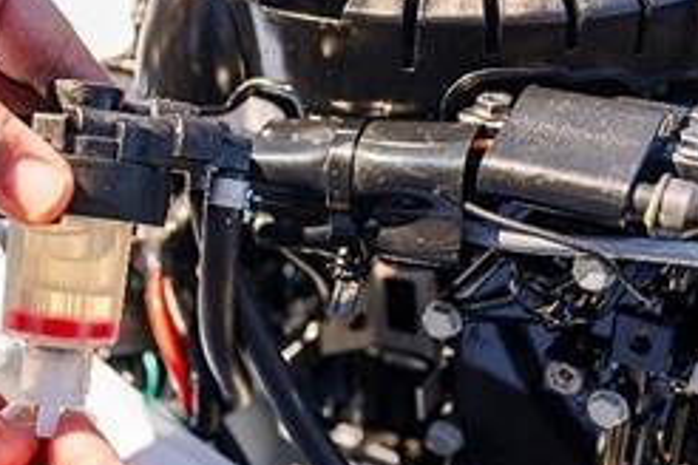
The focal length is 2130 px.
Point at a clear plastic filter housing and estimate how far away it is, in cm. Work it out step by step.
Position in the image: (63, 304)
Endpoints: (43, 435), (78, 216)
Span in the image = sqrt((78 - 43)**2 + (435 - 216)**2) = 222 px
Actual span ~ 7.6 cm
Distance = focal length * actual span / span in the image = 2130 * 7.6 / 222 = 72.9 cm
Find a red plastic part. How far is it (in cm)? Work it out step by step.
Position in the image: (61, 327)
Endpoints: (4, 318), (114, 333)
Span in the image = sqrt((114 - 4)**2 + (333 - 318)**2) = 111 px
Actual span ~ 3.8 cm
Distance = focal length * actual span / span in the image = 2130 * 3.8 / 111 = 72.9 cm
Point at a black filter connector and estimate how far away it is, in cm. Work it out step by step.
Position in the image: (134, 151)
Endpoints: (35, 131), (245, 168)
Span in the image = sqrt((245 - 35)**2 + (168 - 131)**2) = 213 px
Actual span ~ 7.2 cm
Distance = focal length * actual span / span in the image = 2130 * 7.2 / 213 = 72.0 cm
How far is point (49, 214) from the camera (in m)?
0.70
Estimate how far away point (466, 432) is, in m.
0.87
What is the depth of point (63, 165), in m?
0.70
